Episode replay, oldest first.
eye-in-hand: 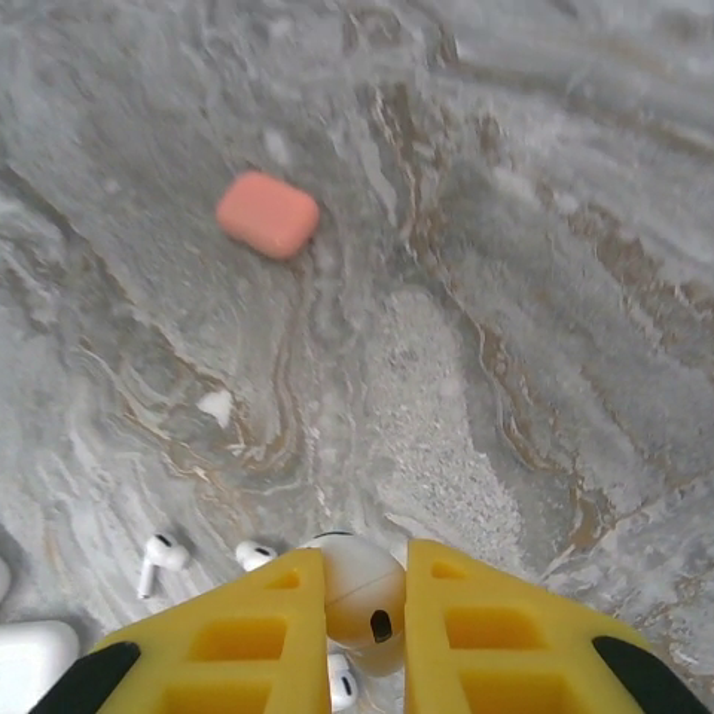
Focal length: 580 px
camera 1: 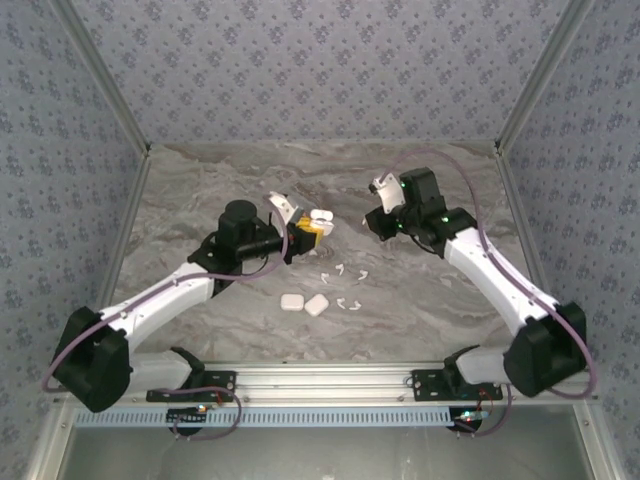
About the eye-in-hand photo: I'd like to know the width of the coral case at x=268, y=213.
6.0 cm
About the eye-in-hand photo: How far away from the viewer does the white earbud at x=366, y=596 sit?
8.7 cm
